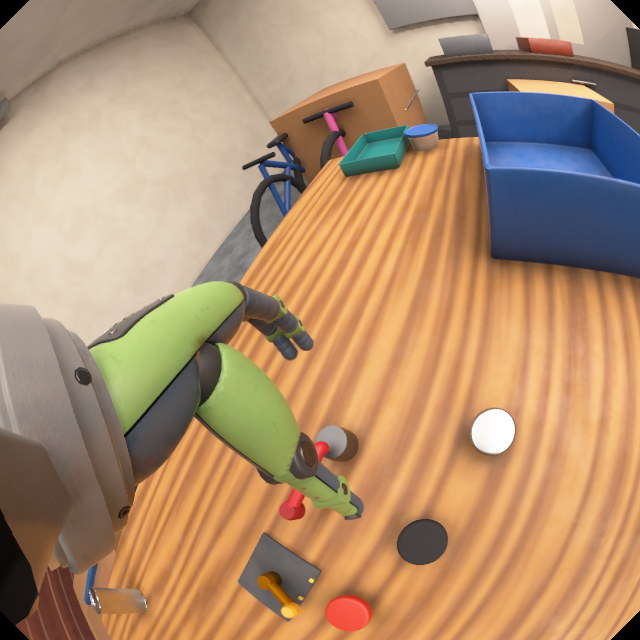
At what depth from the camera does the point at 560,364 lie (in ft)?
0.710

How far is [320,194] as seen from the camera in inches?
28.21

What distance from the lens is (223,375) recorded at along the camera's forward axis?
75 millimetres

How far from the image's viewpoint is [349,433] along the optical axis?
28.7cm

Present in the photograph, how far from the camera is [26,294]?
1231 mm

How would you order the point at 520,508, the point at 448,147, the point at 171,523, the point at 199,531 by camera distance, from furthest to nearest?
the point at 448,147 → the point at 171,523 → the point at 199,531 → the point at 520,508

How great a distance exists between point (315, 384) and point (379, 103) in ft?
5.141

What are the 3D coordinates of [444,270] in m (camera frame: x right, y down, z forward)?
(0.196, -0.078, 0.374)

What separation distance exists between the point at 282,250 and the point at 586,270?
63.7cm

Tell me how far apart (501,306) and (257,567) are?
0.494 metres

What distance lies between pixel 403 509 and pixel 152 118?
3544 millimetres

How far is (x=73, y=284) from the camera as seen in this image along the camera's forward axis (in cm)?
163.7

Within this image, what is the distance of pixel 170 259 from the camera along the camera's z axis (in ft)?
8.117

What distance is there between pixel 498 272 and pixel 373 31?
3.344m

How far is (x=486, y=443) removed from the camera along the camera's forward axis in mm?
201

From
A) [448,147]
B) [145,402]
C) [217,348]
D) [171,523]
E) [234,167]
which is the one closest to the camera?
[145,402]

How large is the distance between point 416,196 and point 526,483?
0.558m

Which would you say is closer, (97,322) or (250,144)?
(97,322)

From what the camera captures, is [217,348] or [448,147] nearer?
[217,348]

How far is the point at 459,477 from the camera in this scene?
8.59 inches

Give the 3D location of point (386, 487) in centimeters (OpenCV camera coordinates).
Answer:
(7.6, 19.2, 25.0)

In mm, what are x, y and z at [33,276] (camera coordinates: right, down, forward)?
(-2554, -388, 1274)
